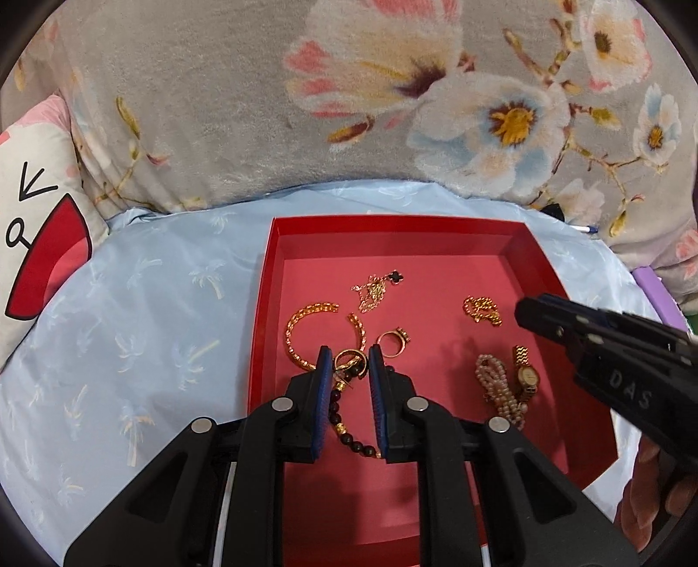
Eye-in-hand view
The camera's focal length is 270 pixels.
> How much is the distance from the surface at (371, 439) to the surface at (573, 249)? Report lengths in metres. Just the number.
0.351
> The surface at (207, 277) is how far from the camera? Report lengths in metres. Just the number.
0.240
> how far away is the surface at (573, 249) from the camera in this shot
Report lengths in metres. Just the number.
0.273
> Please tell me the depth of the surface at (170, 339) as seen from the camera. Report lengths in metres. Just the number.
0.193
> Depth-wise, the surface at (470, 137) or the surface at (371, 439): which comes first?
surface at (371, 439)
